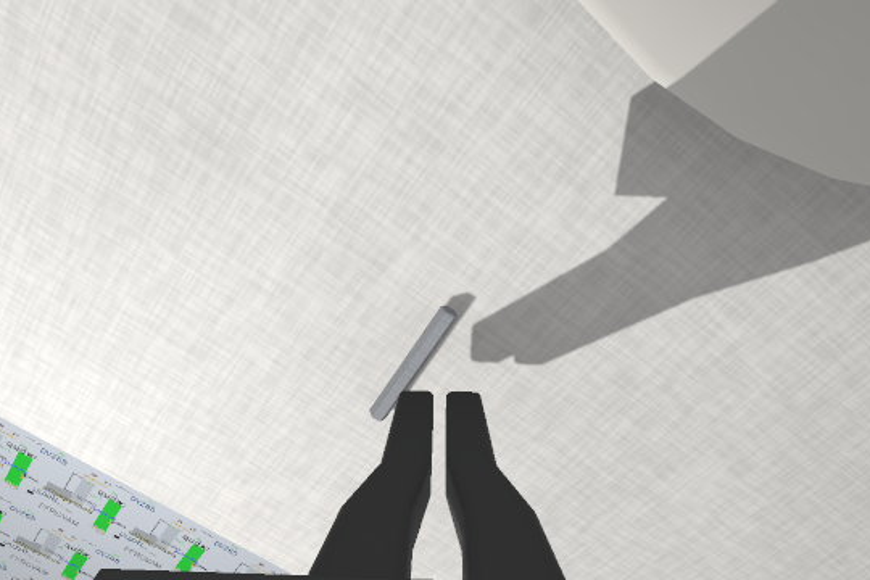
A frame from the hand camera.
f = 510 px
Could you work out the full three-part move from my fingertips to pixel (751,516)? Answer in inches. Tell me briefly. -> 4.1 inches to the right, 1.9 inches down and 0.5 inches forward, gripper frame.
closest to fingertips? pixel (176,200) / the driver bit at pixel (413,361)
Tell me briefly. -> The driver bit at pixel (413,361) is the closer one.
Based on this wrist cam shot, is pixel (724,571) left of where the TCP is now? Yes or no? -> no
How far to go forward till I'm level with pixel (724,571)? Answer in inches. Tell me briefly. -> Something like 0.5 inches.
gripper cam: up or down to line up with pixel (724,571)? Tell me briefly. -> That's a move down.
